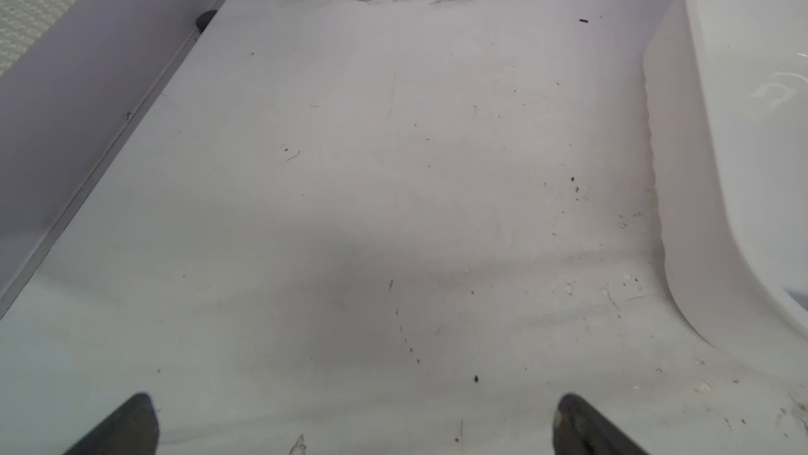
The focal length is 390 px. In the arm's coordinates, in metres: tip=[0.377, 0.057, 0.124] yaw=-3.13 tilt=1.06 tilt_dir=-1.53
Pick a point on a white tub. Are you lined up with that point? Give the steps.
White tub: at (787, 55)
Going straight down, the gripper lands at: (367, 450)
Error right in the image ≈ 0.303 m
Error up in the image ≈ 0.216 m
Image right, in the arm's axes = (cos(yaw), sin(yaw)) = (cos(-3.13), sin(-3.13)) = (-1.000, -0.012)
Image up, in the arm's axes = (-sin(yaw), cos(yaw)) = (0.012, -1.000)
Move = error right · image right + error up · image up = 0.303 · (-1.000, -0.012) + 0.216 · (0.012, -1.000) = (-0.300, -0.220) m
Target = tip + move = (0.377, 0.057) + (-0.300, -0.220) = (0.077, -0.163) m
Distance to move = √((-0.300)² + (-0.220)²) = 0.372 m
Lined up (within 0.02 m)? 0.372 ≥ 0.02, so no
